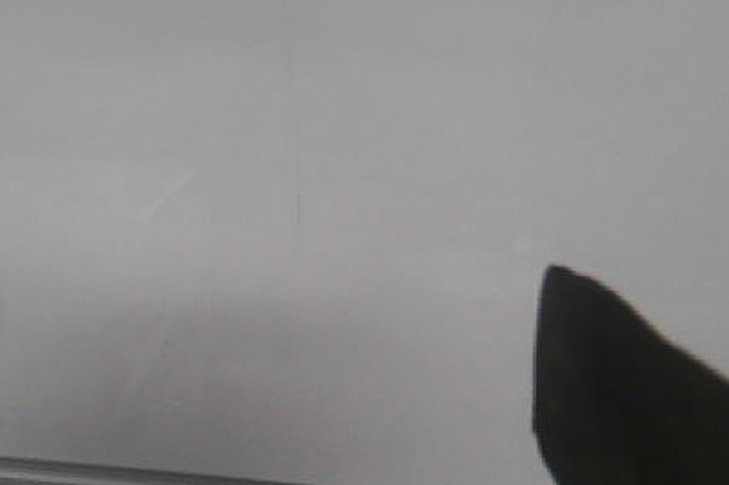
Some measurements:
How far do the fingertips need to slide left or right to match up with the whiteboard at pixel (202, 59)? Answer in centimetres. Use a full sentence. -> The TCP must translate sideways to align with the whiteboard at pixel (202, 59), by 1.6 centimetres left.
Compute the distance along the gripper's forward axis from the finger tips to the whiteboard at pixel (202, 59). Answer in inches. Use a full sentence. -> Looking down the gripper's axis, the fingertips are behind the whiteboard at pixel (202, 59) by 7.7 inches.
